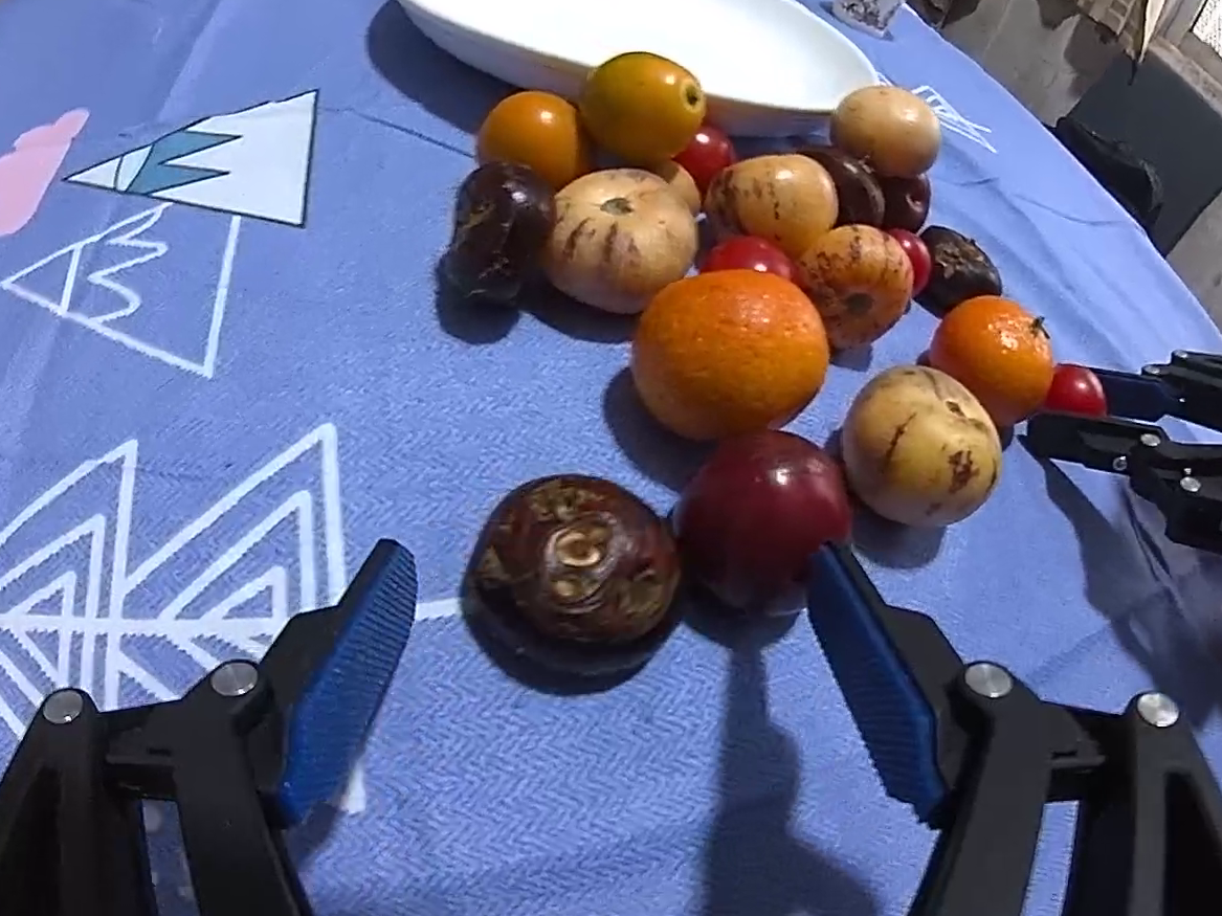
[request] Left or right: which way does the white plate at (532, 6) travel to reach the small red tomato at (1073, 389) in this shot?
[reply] right
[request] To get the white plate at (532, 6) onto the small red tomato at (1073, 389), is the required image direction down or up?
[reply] down
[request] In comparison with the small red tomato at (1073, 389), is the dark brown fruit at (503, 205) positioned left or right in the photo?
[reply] left
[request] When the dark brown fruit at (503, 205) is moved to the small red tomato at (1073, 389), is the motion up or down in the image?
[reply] down
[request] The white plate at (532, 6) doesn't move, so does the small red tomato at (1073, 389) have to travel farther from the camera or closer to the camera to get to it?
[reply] farther
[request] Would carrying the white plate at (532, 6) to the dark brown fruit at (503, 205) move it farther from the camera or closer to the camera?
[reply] closer
